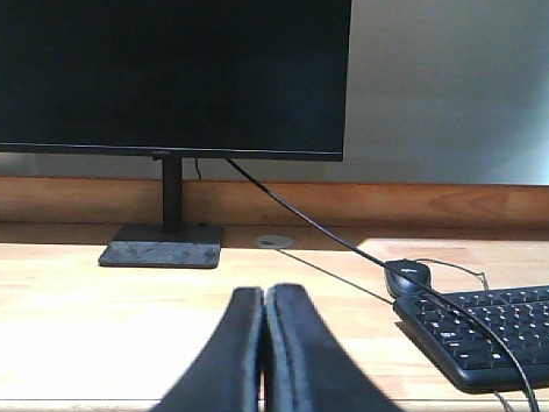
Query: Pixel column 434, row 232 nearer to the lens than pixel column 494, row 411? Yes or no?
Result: No.
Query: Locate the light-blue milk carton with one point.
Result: I don't see the light-blue milk carton anywhere in the frame.
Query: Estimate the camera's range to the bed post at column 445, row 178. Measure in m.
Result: I don't see the bed post anywhere in the frame.
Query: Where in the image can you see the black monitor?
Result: column 157, row 40
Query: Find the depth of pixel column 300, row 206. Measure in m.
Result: Roughly 1.040m from the viewpoint.
